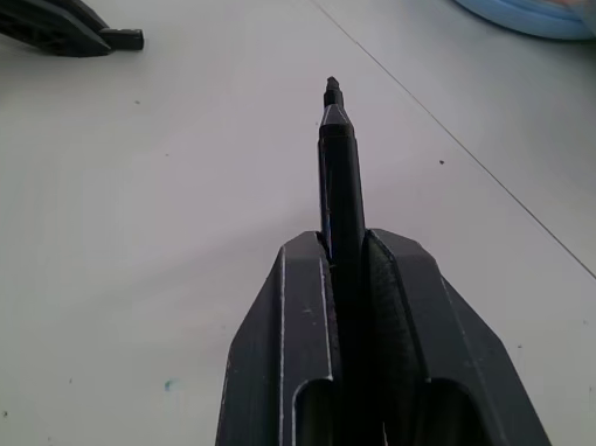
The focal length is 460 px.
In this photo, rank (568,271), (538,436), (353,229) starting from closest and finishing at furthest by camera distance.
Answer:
(538,436)
(353,229)
(568,271)

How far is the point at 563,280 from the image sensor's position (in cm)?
24.6

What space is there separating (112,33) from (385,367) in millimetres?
274

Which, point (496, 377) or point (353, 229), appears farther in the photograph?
point (353, 229)

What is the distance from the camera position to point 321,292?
0.069 m

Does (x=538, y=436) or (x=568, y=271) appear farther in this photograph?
(x=568, y=271)

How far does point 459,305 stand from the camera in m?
0.068

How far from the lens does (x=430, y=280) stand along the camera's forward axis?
0.071m

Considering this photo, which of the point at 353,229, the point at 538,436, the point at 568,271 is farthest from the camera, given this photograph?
the point at 568,271

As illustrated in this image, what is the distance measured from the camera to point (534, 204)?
0.268 metres

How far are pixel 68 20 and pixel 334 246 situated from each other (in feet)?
0.793

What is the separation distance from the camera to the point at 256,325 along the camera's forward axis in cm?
6.8

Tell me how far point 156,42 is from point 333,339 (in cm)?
28.9

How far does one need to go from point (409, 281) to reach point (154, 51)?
27.6 cm

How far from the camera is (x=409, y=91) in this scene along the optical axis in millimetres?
303

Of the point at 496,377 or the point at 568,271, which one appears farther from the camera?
the point at 568,271

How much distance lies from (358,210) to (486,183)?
20.4 cm

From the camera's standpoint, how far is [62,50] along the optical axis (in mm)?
268

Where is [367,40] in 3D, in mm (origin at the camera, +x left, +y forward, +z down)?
(-49, 328, -129)

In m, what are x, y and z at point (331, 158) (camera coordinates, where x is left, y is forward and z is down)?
(-0.007, 0.099, -0.014)

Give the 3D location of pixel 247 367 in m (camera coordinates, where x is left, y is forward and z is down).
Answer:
(0.007, 0.062, 0.020)

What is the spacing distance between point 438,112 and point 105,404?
0.813 feet

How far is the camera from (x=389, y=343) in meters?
0.069
